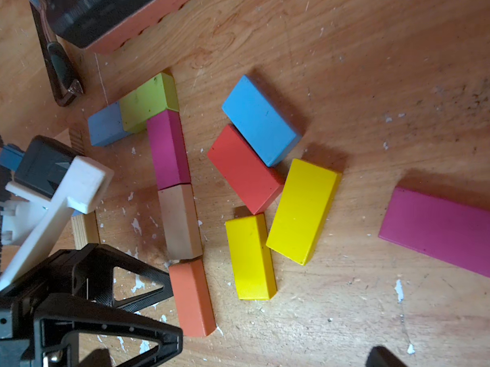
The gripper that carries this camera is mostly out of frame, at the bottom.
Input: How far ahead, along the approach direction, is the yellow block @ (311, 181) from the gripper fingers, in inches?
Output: 3.9 inches or so.
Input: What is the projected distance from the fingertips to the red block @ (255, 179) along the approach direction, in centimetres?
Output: I'd say 12.0 centimetres.
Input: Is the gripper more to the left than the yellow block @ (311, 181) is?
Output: Yes.
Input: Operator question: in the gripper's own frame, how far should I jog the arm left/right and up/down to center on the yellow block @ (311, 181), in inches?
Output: Move 1.7 inches right and 1.0 inches up.
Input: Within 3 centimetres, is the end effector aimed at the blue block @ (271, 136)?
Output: No.
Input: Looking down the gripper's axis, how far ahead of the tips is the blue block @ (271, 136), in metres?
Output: Around 0.125 metres forward.
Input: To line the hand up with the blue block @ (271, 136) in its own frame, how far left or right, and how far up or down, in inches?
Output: The gripper should go 0.8 inches right and 1.8 inches up.
